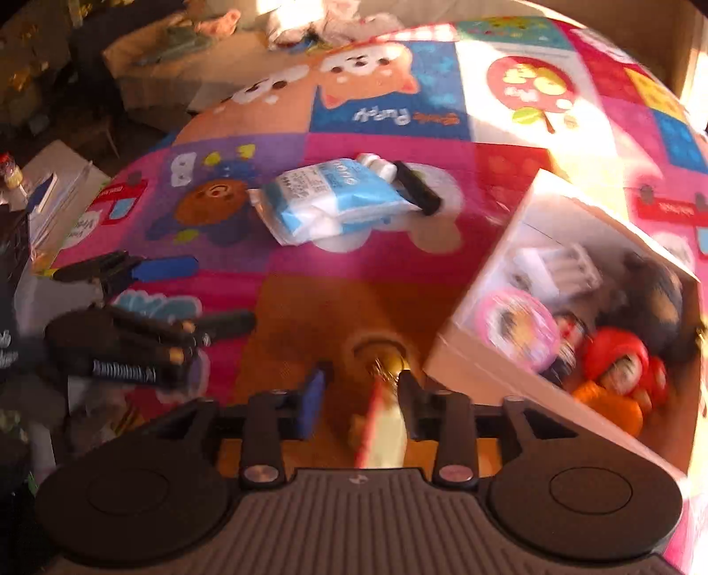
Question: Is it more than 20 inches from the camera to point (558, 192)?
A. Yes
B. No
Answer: B. No

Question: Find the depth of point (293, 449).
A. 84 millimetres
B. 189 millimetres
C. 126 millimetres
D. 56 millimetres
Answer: B. 189 millimetres

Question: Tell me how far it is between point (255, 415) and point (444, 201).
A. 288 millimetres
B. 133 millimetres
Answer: A. 288 millimetres

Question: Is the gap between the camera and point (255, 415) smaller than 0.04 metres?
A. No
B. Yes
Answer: A. No

